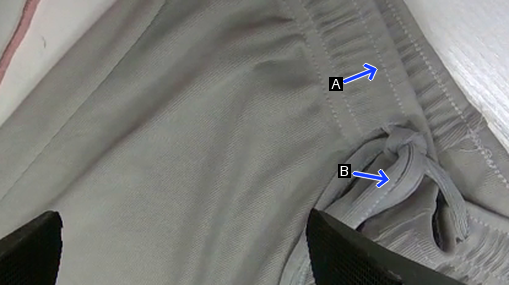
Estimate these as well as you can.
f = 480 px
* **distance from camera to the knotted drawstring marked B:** 7.8 in
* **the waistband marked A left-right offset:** right by 3.2 in
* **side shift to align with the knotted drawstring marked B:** right by 3.3 in
